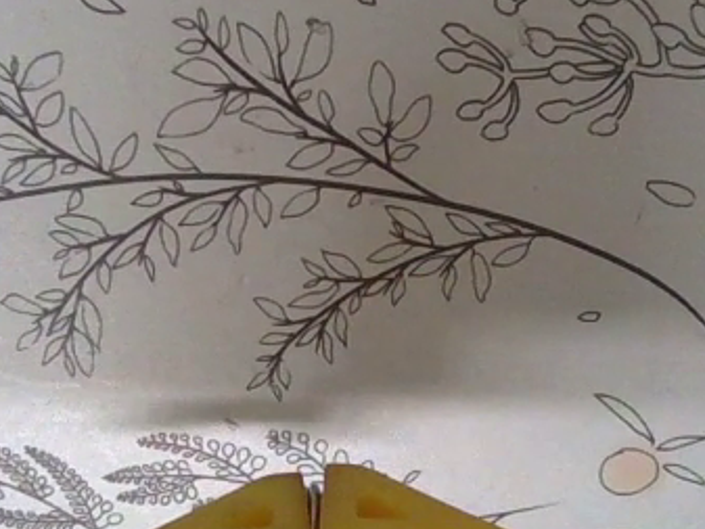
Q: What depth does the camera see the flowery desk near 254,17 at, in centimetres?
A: approx. 10 centimetres
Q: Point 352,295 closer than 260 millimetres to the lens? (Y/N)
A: Y
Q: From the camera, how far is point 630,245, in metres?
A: approx. 0.11 metres
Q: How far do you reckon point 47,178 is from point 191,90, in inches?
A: approx. 1 inch
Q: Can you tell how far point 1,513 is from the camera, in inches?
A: approx. 5 inches
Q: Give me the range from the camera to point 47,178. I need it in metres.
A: approx. 0.10 metres
